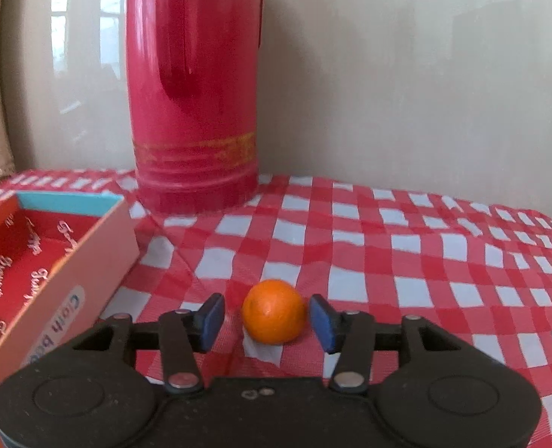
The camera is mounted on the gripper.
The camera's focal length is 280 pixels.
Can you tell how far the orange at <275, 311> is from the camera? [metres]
Roughly 0.145 metres from the viewpoint.
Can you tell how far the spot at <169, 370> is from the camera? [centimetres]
It's about 5.8 centimetres away.
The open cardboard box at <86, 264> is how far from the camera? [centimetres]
I'd say 14.6 centimetres.
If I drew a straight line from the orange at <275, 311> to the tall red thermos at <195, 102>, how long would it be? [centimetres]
The distance is about 18.7 centimetres.
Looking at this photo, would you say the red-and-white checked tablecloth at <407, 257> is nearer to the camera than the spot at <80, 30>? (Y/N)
Y
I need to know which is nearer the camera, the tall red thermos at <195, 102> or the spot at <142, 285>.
The spot at <142, 285> is closest.
